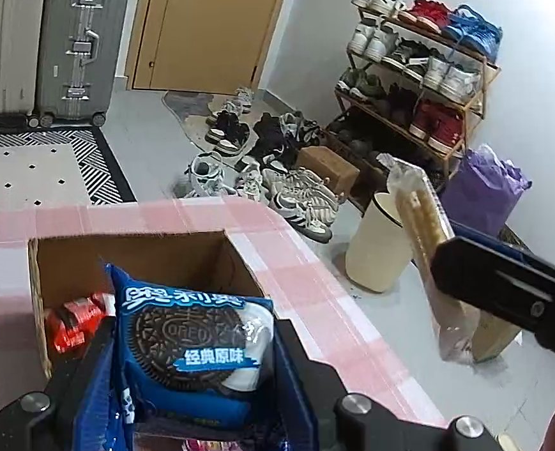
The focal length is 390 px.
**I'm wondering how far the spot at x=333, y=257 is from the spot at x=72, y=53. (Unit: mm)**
about 1728 millimeters

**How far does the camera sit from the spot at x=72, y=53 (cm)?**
about 175.5 centimeters

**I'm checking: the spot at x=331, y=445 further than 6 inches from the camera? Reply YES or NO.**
NO

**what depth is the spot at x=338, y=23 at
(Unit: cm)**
about 280.7 centimeters

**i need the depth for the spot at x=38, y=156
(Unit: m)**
about 1.778 meters

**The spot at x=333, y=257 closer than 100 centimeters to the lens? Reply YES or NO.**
NO

